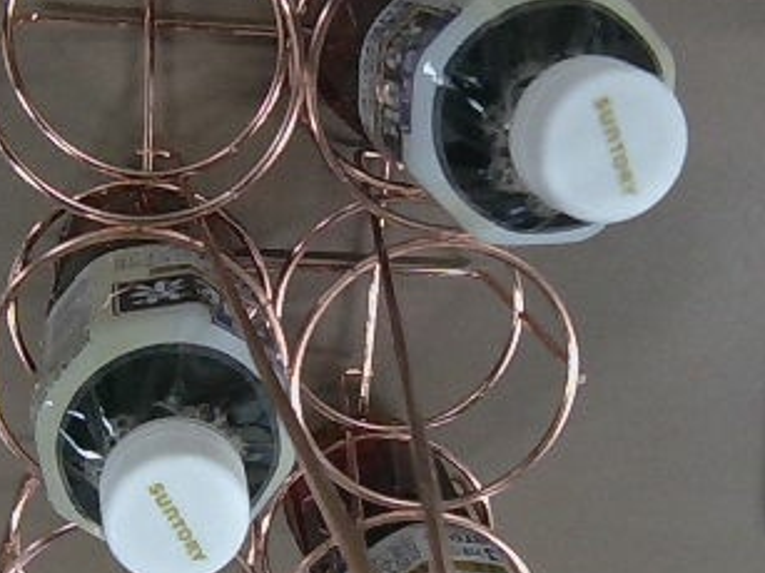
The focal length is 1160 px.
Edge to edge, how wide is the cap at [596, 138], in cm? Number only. 3.7
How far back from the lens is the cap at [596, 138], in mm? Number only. 238
